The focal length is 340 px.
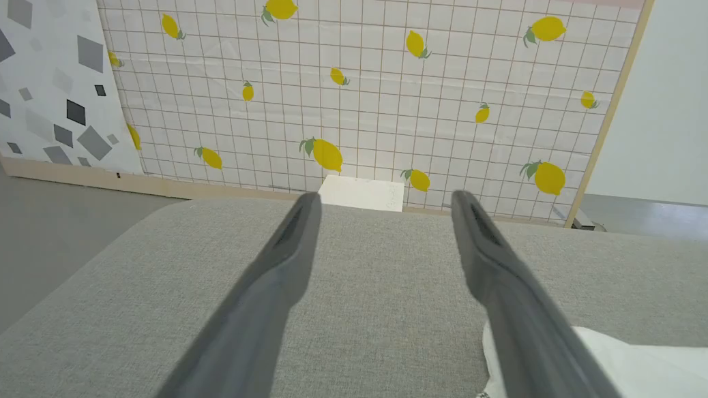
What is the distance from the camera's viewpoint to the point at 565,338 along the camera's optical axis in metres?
0.073

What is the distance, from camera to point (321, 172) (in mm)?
966

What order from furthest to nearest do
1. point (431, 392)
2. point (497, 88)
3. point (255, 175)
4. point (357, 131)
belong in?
1. point (255, 175)
2. point (357, 131)
3. point (497, 88)
4. point (431, 392)

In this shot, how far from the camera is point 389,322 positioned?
0.267 meters

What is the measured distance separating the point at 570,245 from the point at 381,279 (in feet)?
0.722

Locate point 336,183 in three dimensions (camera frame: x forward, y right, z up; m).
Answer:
(0.931, -0.048, 0.044)

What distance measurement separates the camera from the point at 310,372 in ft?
0.761

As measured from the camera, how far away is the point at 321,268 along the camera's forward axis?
32.3 cm

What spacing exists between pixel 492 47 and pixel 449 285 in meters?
0.638

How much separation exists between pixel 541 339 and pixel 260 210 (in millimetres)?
382

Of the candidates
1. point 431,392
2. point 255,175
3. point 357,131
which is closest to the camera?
point 431,392

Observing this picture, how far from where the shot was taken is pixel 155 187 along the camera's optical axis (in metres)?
1.101

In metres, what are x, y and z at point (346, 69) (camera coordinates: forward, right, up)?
(0.805, -0.020, 0.317)

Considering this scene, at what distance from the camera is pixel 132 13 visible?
0.813 metres

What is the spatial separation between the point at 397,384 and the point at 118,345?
0.661 ft

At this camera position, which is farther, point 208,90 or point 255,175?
point 255,175

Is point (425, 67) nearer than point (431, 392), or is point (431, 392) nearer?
point (431, 392)

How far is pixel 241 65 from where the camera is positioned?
33.11 inches

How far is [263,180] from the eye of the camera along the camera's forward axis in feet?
3.339

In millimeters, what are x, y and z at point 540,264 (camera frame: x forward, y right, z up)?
(327, 186, -66)

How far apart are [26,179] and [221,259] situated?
135.9 centimetres

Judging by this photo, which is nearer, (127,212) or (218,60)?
(218,60)

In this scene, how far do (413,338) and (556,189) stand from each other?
2.641 ft
